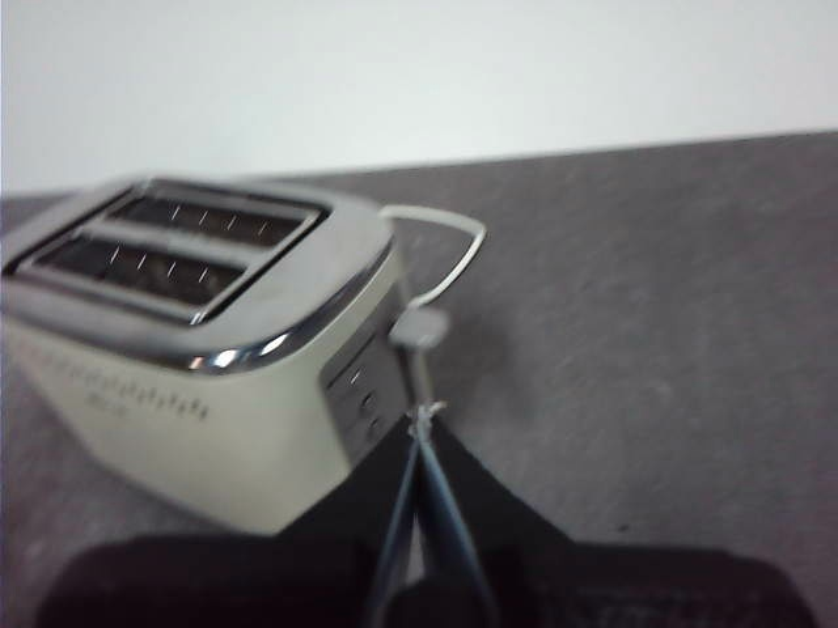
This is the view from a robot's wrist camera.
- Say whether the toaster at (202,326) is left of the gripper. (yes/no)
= Yes.
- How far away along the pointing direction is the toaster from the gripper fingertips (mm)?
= 134
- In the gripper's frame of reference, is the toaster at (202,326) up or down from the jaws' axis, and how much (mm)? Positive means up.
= -31
